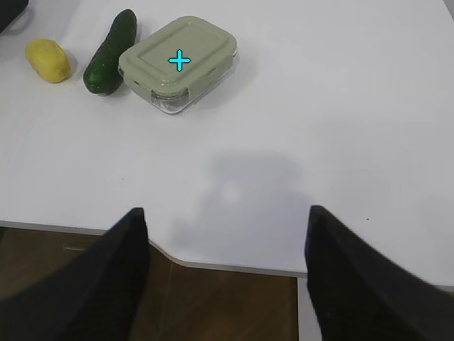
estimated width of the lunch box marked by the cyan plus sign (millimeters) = 141
